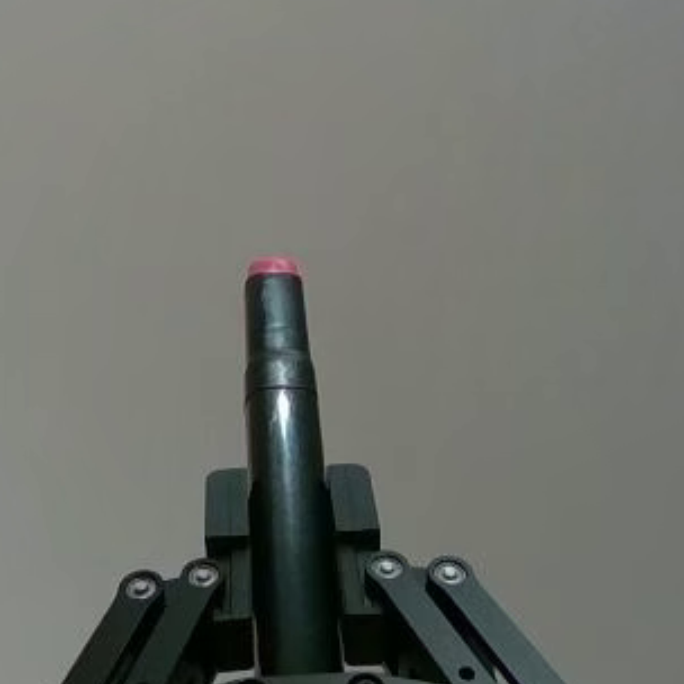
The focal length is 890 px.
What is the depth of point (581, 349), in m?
0.257
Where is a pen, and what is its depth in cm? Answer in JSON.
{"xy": [277, 444], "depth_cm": 15.6}
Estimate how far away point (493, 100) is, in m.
0.265
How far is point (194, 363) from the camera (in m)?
0.298
